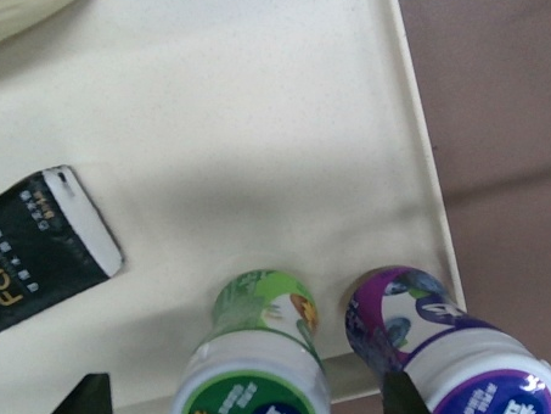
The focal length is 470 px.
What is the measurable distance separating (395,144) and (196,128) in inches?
3.58

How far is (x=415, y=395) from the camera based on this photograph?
4.63 inches

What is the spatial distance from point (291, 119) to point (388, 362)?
0.364ft

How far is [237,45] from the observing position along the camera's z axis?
0.21 metres

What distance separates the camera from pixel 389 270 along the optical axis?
0.712 feet

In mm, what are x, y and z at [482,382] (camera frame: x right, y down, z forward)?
(59, 50, 130)

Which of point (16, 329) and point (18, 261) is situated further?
point (16, 329)

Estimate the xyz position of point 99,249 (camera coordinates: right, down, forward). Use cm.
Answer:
(-7.8, 1.9, 20.8)

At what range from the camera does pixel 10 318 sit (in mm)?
210

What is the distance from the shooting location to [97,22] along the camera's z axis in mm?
206

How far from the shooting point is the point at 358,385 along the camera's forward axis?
0.759ft

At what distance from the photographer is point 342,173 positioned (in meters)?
0.22

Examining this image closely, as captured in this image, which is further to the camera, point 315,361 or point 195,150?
point 195,150

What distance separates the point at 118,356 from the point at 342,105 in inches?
6.68

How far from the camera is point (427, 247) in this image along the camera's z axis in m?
0.22

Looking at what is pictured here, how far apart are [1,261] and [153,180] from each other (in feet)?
0.24

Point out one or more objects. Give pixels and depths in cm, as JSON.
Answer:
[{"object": "green gum", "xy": [253, 412], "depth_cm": 15.0}, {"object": "purple-lidded bottle", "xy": [459, 375], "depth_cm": 13.1}, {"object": "cream tray", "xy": [253, 106], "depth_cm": 21.1}]

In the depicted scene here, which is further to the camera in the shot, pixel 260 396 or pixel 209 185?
pixel 209 185
